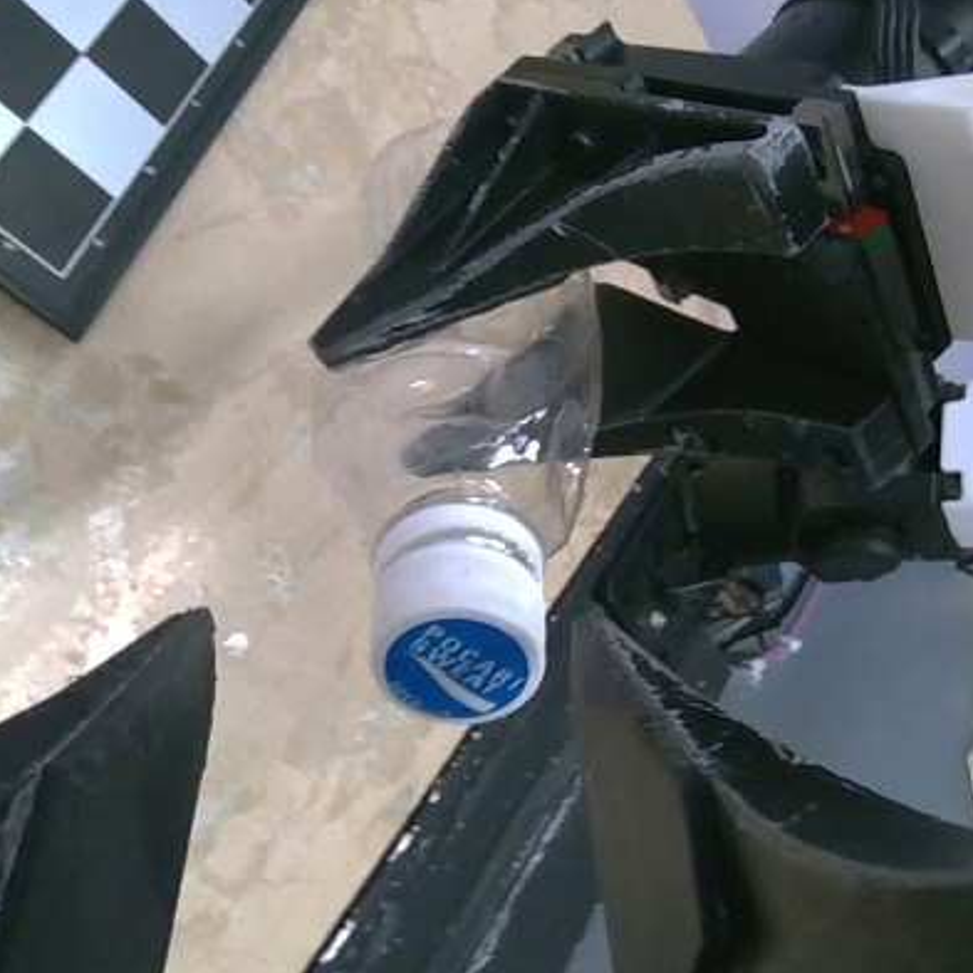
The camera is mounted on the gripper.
<question>right or left: which way should the chessboard seen at 82,18 be moved, in this photo, to come into line with the gripper?</question>
<answer>Right.</answer>
<question>Relative to the bottle, is the gripper positioned on the left or the right in this image?</question>
<answer>Left.</answer>
<question>Could the fingertips reach the white cap seen at 461,600 by traveling at most 3 centimetres in a straight line? Reply YES or NO.</question>
<answer>YES.</answer>
<question>Hey, can you tell me whether the chessboard seen at 82,18 is closer to the camera or farther from it than the white cap seen at 461,600?</question>
<answer>Farther.</answer>
